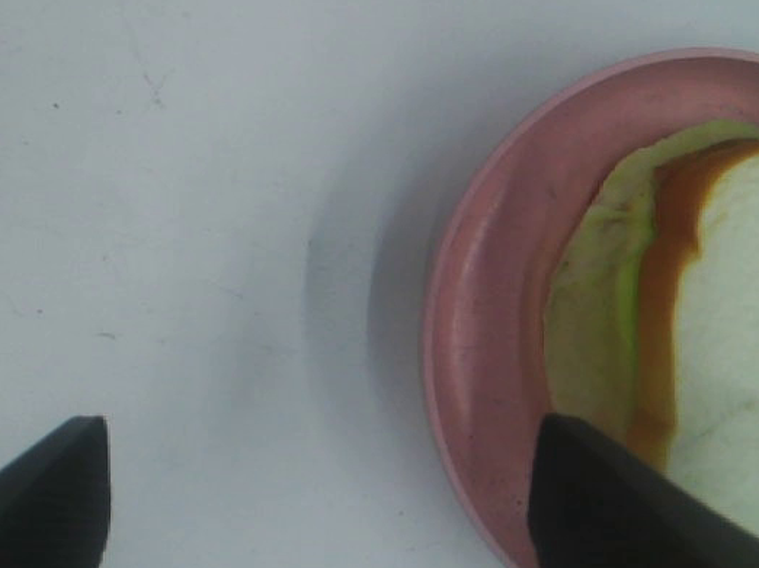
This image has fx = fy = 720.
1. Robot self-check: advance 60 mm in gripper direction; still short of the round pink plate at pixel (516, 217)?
Yes.
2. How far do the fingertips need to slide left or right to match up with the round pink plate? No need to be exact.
Right by 74 mm.
